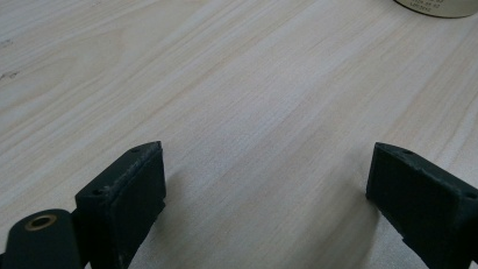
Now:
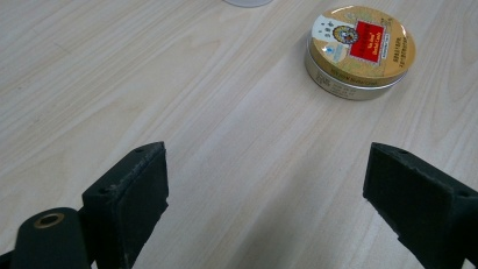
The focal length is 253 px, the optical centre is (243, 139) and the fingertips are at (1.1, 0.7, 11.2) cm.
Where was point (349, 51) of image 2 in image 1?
out of view
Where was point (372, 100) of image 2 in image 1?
[459, 20]
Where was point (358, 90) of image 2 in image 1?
[447, 0]
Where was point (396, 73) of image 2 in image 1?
out of view
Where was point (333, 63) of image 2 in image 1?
out of view
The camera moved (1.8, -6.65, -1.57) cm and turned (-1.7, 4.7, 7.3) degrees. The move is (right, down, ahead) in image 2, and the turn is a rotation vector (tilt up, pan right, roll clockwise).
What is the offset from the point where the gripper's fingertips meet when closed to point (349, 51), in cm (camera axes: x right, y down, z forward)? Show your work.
Same point in image 1: out of view, so can't triangulate
Estimated depth ≈ 16.5 cm
Right of the camera = (x - centre x) · depth / focal length = (349 - 243) · 16.5 / 253 = 6.9 cm
Down from the camera = (y - centre y) · depth / focal length = (51 - 139) · 16.5 / 253 = -5.7 cm
Offset = (right, down, depth) - fingertips = (6.9, -5.7, 16.5) - (1.1, 0.7, 11.2) = (5.8, -6.4, 5.3) cm
Between the fingers? no
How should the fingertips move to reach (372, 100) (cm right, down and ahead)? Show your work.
Same point in image 1: (459, 20)
Lens distortion: small
Without the rotation = (459, 20) rotated by (1.7, -4.7, -7.3) degrees = (412, -6)
Parallax in y = -6 - 100 = -106 px
Pixels from centre = -6 - 139 = -145 px
Depth = (focal length · move down - pixels from centre · move ahead) / parallax = (253 · (-6.65) - (-145) · (-1.57)) / (-106) = (-1682.45 - 227.65) / (-106) = -1910.1 / (-106) = 18.0 cm
Right of the camera = (x - centre x) · depth / focal length = (372 - 243) · 18.0 / 253 = 9.2 cm
Down from the camera = (y - centre y) · depth / focal length = (100 - 139) · 18.0 / 253 = -2.8 cm
Offset = (right, down, depth) - fingertips = (9.2, -2.8, 18.0) - (1.1, 0.7, 11.2) = (8.1, -3.5, 6.8) cm
Between the fingers? no
